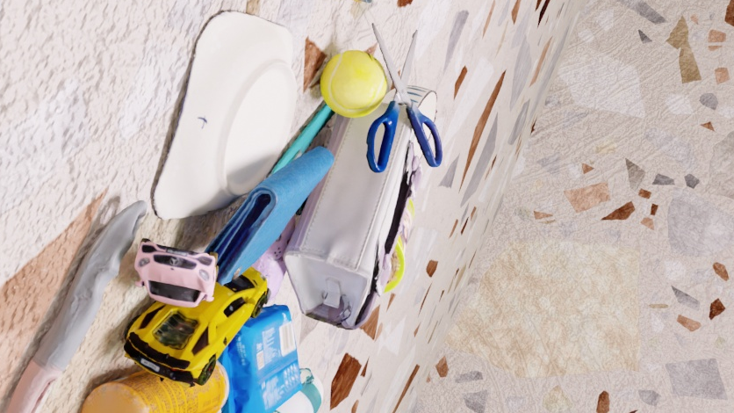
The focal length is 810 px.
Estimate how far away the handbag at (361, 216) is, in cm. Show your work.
Edges: (402, 108), (319, 320)
Real size ≈ 23.2 cm
Apparent size = sqrt((402 - 319)^2 + (320 - 108)^2) = 228 px
Depth = focal length * real size / apparent size = 810 * 23.2 / 228 = 82.4 cm
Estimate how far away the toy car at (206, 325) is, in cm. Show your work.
Edges: (253, 268), (167, 378)
Real size ≈ 11.1 cm
Apparent size = sqrt((253 - 167)^2 + (378 - 268)^2) = 140 px
Depth = focal length * real size / apparent size = 810 * 11.1 / 140 = 64.2 cm
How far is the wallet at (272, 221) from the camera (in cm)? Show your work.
Edges: (322, 146), (216, 281)
Real size ≈ 14.2 cm
Apparent size = sqrt((322 - 216)^2 + (281 - 146)^2) = 172 px
Depth = focal length * real size / apparent size = 810 * 14.2 / 172 = 66.9 cm
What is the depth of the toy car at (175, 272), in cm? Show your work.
Edges: (134, 263), (216, 282)
Real size ≈ 5.9 cm
Apparent size = sqrt((216 - 134)^2 + (282 - 263)^2) = 84 px
Depth = focal length * real size / apparent size = 810 * 5.9 / 84 = 56.9 cm
